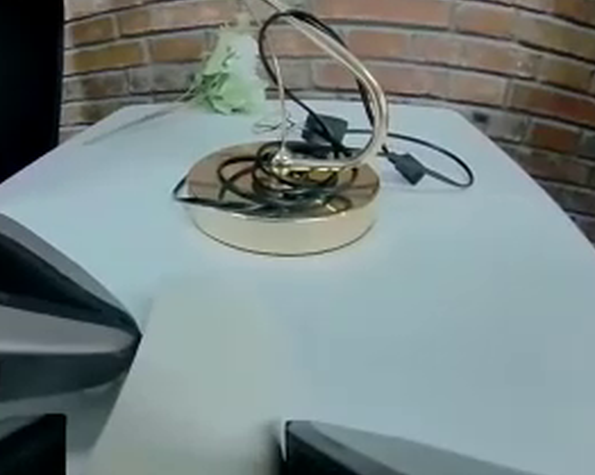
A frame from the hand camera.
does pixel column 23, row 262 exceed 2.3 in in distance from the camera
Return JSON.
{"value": true}

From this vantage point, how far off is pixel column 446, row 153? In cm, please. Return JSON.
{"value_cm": 38}

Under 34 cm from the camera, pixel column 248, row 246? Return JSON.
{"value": true}

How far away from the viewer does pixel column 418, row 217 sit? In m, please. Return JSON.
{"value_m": 0.28}

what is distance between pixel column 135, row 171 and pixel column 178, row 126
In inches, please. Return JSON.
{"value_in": 6}

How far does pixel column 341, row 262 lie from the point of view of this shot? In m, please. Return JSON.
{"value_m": 0.23}

